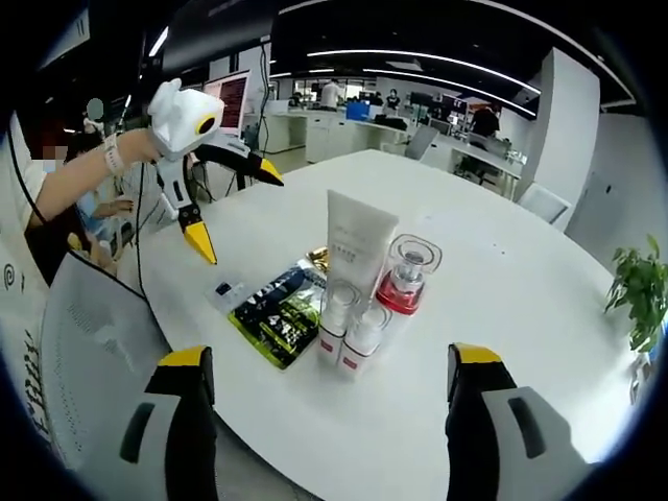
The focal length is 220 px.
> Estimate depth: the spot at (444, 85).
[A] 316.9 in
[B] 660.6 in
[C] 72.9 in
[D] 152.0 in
[D] 152.0 in
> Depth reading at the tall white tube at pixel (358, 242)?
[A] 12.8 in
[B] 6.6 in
[B] 6.6 in
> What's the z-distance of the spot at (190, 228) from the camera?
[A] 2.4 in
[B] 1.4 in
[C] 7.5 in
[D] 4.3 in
[C] 7.5 in
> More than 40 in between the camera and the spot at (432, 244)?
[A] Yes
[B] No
[B] No
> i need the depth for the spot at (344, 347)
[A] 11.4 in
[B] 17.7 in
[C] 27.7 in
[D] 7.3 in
[D] 7.3 in
